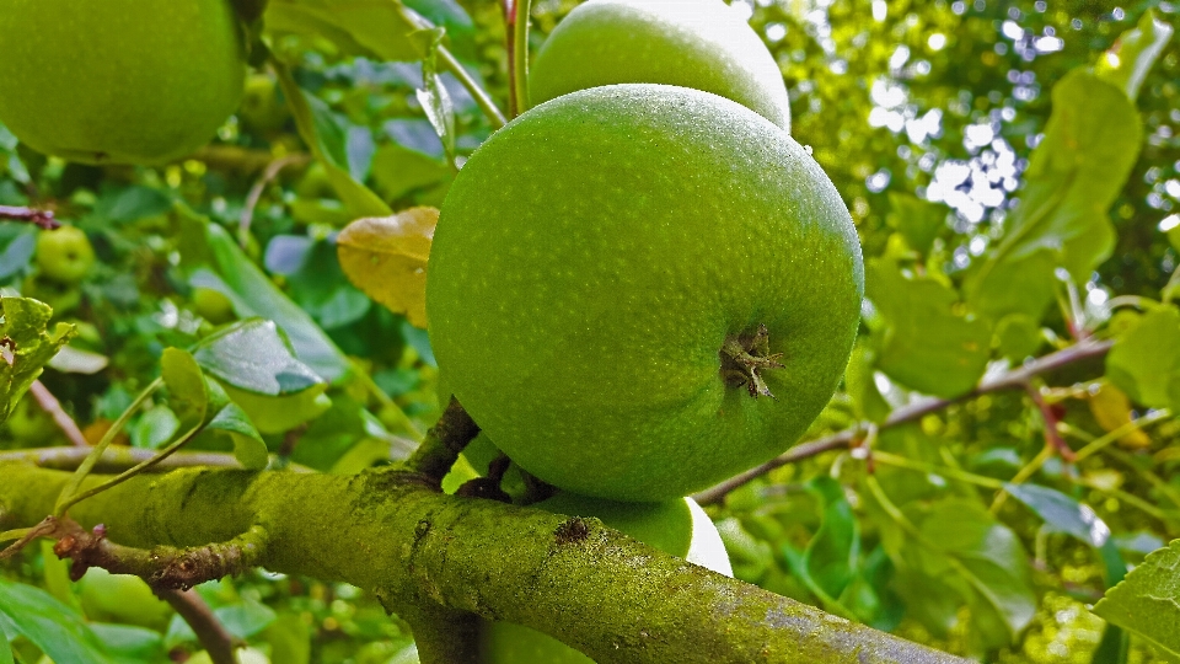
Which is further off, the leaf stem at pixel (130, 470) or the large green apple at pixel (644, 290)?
leaf stem
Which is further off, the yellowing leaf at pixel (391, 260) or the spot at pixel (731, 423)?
yellowing leaf at pixel (391, 260)
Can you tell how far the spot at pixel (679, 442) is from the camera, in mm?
183
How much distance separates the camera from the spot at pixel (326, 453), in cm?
32.5
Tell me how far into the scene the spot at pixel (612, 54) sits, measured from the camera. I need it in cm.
21.8
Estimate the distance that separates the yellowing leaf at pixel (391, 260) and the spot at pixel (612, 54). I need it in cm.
6.3
